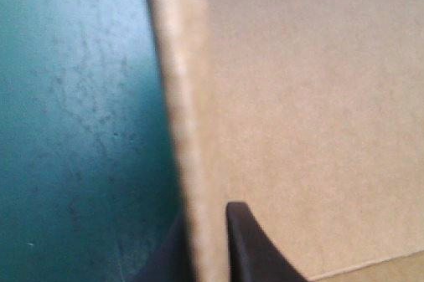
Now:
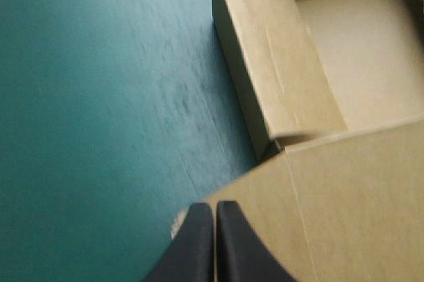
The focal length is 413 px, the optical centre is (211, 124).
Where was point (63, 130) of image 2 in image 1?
out of view
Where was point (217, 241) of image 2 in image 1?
on the gripper
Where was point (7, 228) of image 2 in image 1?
out of view
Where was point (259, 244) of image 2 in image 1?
on the gripper
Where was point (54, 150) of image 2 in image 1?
out of view
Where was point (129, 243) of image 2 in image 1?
out of view
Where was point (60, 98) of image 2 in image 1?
out of view
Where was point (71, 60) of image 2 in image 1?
out of view
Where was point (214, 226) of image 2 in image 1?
on the gripper
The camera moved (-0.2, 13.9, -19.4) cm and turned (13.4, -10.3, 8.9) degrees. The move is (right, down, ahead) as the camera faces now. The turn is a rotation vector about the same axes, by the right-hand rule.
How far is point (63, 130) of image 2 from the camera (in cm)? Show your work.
Match in image 1: out of view, so can't triangulate
Depth ≈ 41.1 cm
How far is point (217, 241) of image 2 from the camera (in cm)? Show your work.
Match in image 1: it moves with the camera, so can't triangulate
Depth ≈ 10.2 cm
